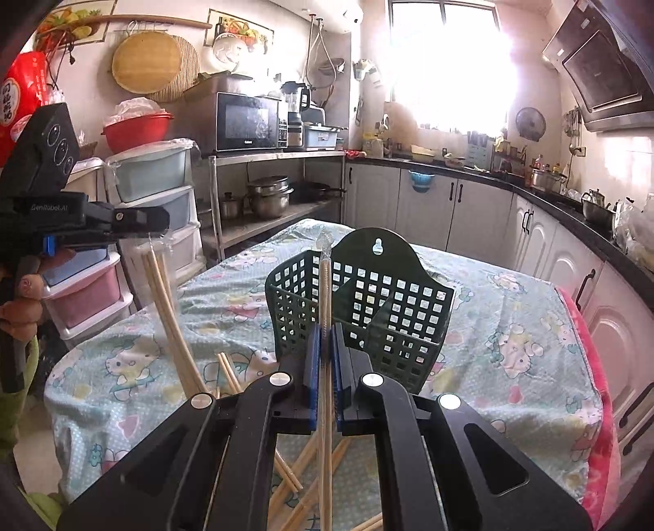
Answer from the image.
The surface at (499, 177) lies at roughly 5.0 ft from the camera.
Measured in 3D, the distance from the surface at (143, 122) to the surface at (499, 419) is 3.6 ft.
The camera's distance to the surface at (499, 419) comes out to 0.6 ft.
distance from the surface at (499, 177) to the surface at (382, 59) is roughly 5.0 ft
